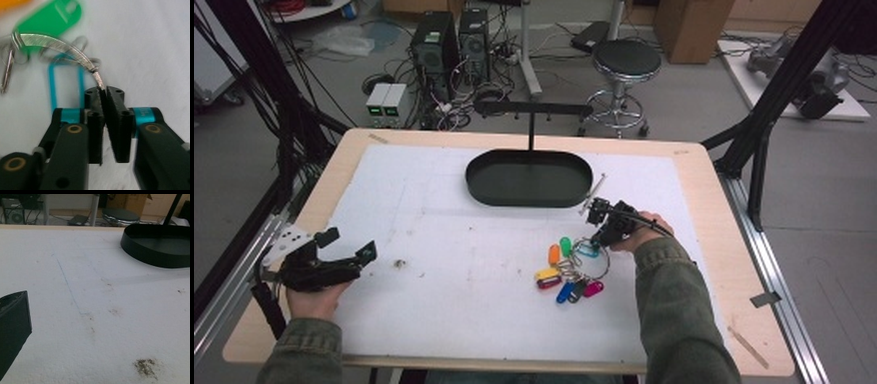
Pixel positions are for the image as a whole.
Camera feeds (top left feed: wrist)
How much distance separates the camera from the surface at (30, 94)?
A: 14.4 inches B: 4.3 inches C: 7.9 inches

B: 4.3 inches

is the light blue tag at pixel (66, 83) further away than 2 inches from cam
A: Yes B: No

A: Yes

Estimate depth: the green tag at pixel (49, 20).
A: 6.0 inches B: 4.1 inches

B: 4.1 inches

